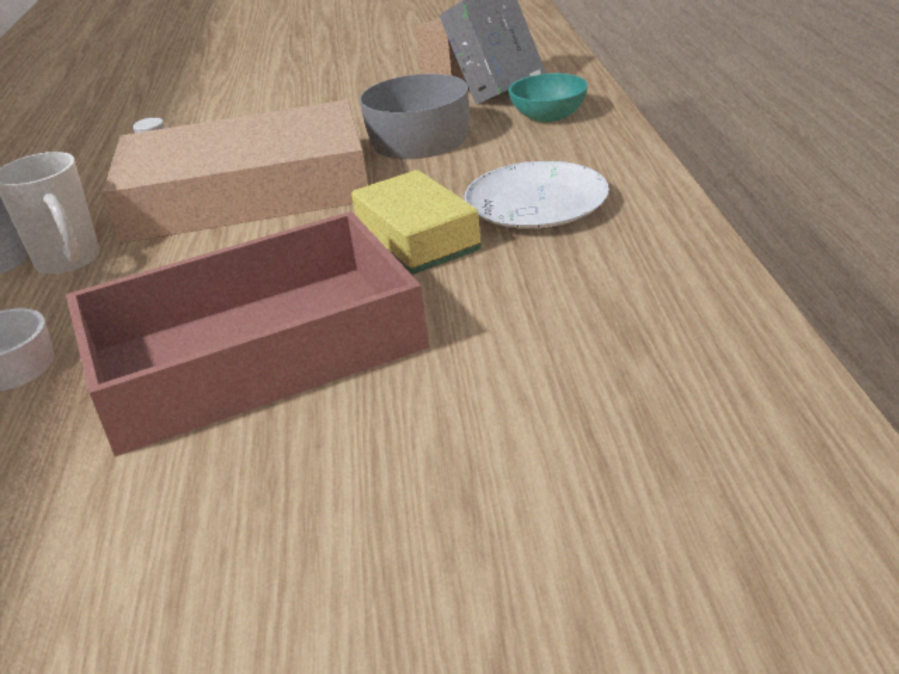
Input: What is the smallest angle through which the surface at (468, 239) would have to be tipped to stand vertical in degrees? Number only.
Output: 1
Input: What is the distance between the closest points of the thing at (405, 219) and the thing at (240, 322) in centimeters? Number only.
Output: 2.8
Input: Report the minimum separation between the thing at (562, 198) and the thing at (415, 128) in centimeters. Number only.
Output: 10.1
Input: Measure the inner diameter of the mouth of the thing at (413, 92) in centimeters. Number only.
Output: 11.8
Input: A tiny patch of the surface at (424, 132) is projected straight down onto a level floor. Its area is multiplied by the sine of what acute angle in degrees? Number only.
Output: 5
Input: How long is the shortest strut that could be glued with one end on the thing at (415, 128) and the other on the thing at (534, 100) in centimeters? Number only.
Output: 5.0
